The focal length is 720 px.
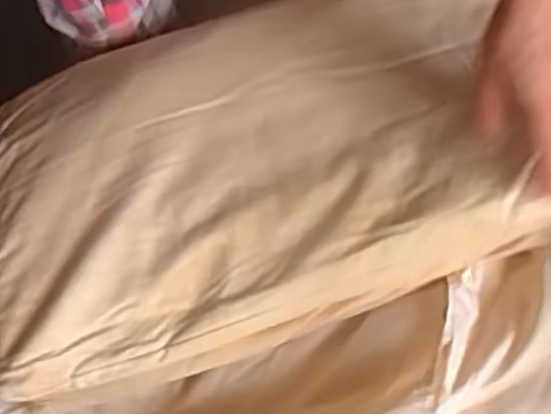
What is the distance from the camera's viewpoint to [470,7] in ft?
2.204

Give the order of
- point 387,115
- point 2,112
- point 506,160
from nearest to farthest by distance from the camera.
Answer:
point 506,160
point 387,115
point 2,112

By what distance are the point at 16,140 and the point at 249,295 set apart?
0.863 ft

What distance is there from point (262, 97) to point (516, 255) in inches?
10.83

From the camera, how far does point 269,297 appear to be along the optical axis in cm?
60.8

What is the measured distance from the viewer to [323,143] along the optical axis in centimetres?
64.2

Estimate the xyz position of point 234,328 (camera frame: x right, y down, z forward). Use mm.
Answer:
(-30, 99, 615)

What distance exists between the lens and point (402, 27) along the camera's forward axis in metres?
0.676

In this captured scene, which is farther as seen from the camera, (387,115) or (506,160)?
(387,115)

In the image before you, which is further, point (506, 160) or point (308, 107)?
point (308, 107)

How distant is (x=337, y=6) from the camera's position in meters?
0.688

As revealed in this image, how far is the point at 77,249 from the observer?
62.7cm

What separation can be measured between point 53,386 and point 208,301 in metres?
0.134

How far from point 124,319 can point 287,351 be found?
14.1 centimetres

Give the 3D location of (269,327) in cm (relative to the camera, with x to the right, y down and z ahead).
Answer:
(-0.1, 10.0, 62.1)

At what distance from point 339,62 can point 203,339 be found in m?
0.279

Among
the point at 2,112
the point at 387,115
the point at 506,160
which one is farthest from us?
the point at 2,112

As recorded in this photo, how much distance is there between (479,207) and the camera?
1.896ft

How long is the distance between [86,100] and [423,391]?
39.9 cm

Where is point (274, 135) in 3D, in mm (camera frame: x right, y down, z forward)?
(3, -66, 650)

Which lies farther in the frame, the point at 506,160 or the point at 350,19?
the point at 350,19

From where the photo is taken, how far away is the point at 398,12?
0.680 metres

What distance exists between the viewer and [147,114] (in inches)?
26.40
